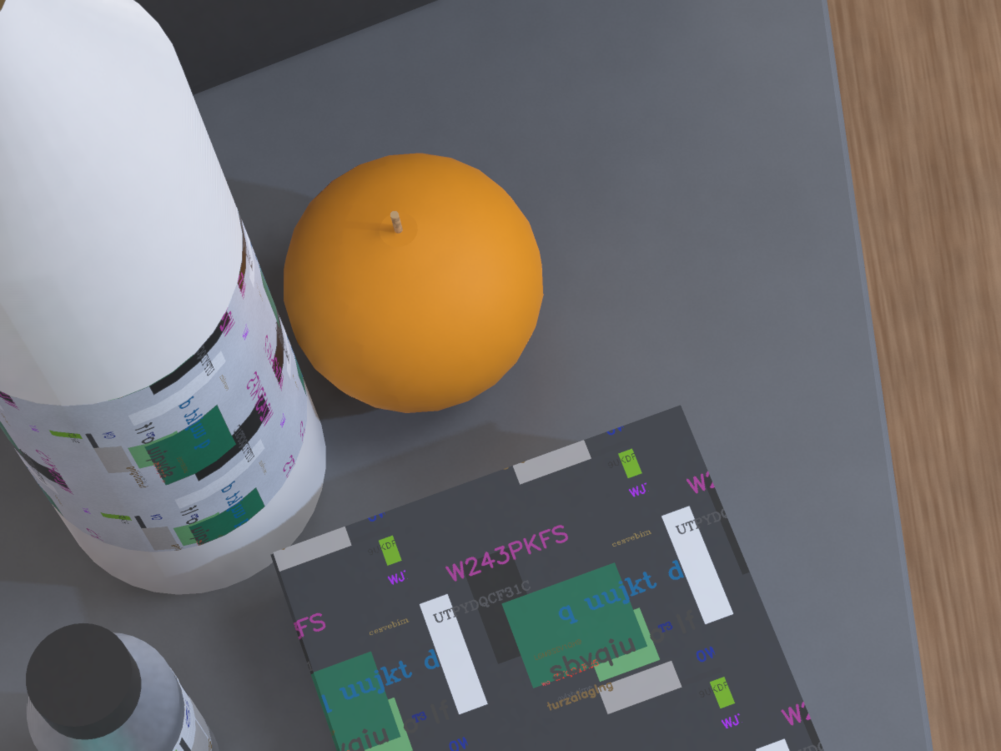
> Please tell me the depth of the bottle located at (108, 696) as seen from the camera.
Approximately 78.1 centimetres
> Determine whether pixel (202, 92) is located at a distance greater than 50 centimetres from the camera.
Yes
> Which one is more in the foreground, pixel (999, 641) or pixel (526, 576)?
Pixel (526, 576)
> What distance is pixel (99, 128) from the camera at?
Approximately 67.1 centimetres
